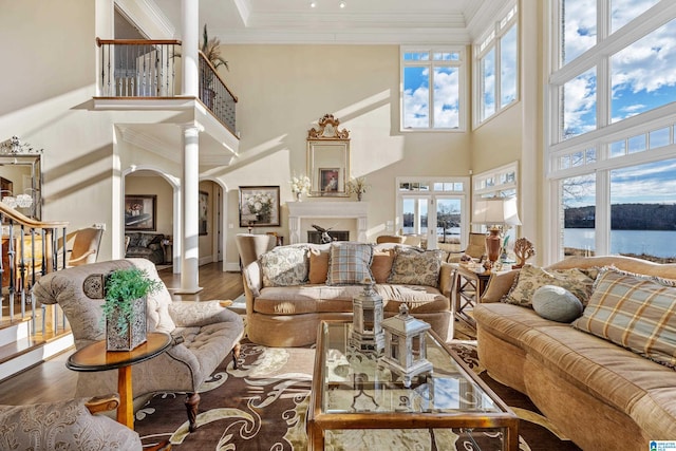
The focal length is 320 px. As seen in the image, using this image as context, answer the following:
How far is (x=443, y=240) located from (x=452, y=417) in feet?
22.7

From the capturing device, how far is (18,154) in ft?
16.7

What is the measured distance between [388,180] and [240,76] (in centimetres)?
444

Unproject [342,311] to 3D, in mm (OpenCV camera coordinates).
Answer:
(47, 854, 3174)

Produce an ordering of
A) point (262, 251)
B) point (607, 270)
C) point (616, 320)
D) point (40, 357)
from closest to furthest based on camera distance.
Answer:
point (616, 320)
point (607, 270)
point (40, 357)
point (262, 251)

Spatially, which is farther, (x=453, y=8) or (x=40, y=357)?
(x=453, y=8)

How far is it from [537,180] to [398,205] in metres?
3.23

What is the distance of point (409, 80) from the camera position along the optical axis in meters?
7.91

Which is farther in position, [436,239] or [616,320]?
[436,239]

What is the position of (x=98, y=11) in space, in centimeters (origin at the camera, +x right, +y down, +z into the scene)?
(-393, -352, 521)

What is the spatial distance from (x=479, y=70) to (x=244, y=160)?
5989mm

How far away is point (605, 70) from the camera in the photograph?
156 inches

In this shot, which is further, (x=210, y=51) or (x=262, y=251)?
(x=210, y=51)

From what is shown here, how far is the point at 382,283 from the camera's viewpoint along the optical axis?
361cm

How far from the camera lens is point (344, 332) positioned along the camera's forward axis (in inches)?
90.8

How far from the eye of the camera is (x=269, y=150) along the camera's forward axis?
7820mm

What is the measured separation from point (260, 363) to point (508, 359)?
2.01 meters

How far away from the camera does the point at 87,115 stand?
16.9ft

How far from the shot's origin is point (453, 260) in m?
5.57

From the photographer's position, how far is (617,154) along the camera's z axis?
3.83 m

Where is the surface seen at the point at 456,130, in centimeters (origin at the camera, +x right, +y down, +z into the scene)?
(292, -233, 780)

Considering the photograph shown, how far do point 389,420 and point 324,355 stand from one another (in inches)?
27.3

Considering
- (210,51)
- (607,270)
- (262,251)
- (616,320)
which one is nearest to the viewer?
(616,320)
